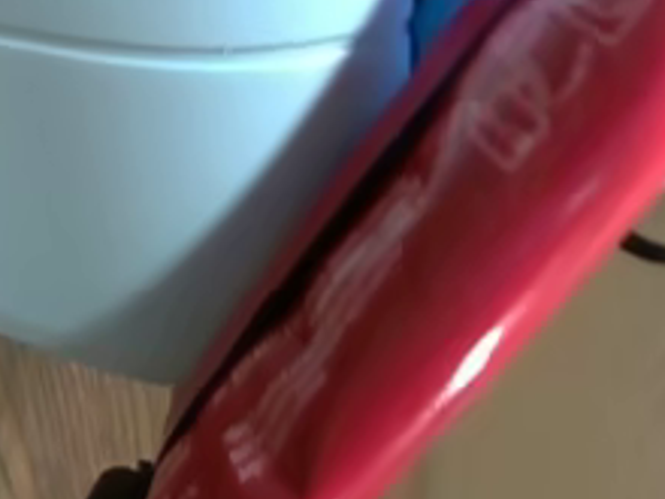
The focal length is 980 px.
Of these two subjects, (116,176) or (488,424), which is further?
(488,424)

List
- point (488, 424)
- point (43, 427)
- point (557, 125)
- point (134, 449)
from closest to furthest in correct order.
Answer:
point (557, 125) < point (43, 427) < point (134, 449) < point (488, 424)

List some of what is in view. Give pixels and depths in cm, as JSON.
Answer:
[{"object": "red packet", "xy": [600, 68], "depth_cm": 5.7}]

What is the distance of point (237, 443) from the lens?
0.069 m

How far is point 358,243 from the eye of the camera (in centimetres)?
6.5

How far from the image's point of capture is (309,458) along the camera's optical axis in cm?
6.5

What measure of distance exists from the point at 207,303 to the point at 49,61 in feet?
0.074

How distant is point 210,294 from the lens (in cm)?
7.6

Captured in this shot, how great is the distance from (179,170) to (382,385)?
0.020 m

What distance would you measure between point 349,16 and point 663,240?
19.5 cm

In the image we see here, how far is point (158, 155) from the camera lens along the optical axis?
68 millimetres

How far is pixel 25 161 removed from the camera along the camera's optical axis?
2.85 inches

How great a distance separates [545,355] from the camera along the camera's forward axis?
292 millimetres

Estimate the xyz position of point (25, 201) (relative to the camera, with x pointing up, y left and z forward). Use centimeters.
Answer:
(0.4, 2.4, 7.5)

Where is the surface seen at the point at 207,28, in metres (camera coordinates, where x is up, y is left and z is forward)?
(0.014, 0.008, 0.062)

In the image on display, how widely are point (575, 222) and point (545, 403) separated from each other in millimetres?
252

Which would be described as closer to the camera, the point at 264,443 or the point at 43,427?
the point at 264,443

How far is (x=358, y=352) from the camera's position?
6.4 cm
